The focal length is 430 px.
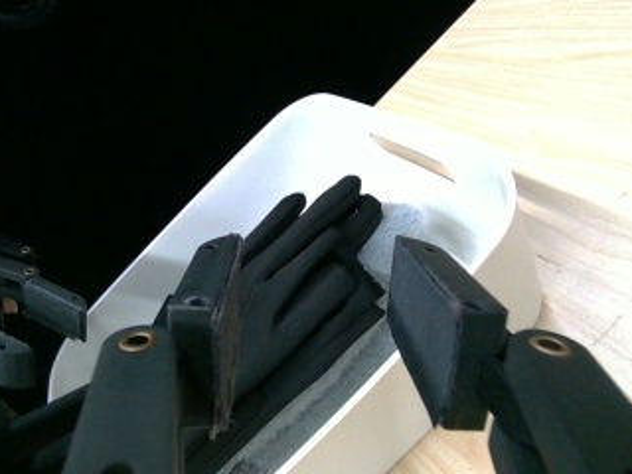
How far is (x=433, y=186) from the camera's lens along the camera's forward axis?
26.7cm

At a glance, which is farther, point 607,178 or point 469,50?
point 469,50

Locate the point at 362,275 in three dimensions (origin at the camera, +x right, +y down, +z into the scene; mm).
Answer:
(22, 19, 215)

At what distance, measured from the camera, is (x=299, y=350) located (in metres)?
0.200

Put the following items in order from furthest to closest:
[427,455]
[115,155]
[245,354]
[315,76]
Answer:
[315,76] → [115,155] → [427,455] → [245,354]

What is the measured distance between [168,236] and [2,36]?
0.674 meters

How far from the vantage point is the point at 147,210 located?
95.4 centimetres

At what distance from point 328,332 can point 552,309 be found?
12.1cm

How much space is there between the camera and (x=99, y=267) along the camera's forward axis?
0.951 meters

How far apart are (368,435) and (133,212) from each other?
88.9 centimetres

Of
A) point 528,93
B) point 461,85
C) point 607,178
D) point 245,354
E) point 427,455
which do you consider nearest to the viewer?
point 245,354

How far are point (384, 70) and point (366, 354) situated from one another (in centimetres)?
99.8

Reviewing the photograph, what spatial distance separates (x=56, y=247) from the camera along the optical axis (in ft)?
2.907

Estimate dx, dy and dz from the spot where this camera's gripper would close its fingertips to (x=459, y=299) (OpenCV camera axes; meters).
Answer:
(0.026, 0.004, -0.039)

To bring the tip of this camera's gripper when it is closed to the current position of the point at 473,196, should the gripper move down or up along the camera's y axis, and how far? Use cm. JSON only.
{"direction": "up", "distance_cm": 2.8}

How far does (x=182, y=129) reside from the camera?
917mm

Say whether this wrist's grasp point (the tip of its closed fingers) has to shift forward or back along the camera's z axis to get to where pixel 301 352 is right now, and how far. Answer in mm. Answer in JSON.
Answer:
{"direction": "forward", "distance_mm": 87}

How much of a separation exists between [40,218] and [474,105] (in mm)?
862

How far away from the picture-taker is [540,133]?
30.1cm

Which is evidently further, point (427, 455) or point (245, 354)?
point (427, 455)

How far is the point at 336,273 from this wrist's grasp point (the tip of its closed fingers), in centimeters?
9.7

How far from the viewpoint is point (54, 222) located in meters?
0.865

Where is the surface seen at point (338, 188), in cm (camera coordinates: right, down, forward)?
(1.2, -2.8, 24.8)

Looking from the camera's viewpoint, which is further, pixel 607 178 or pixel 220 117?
pixel 220 117

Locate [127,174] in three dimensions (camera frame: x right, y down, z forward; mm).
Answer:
(-412, -136, 901)

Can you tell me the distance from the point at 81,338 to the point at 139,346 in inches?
7.23

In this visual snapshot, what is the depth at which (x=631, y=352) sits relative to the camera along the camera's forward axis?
20.7 cm
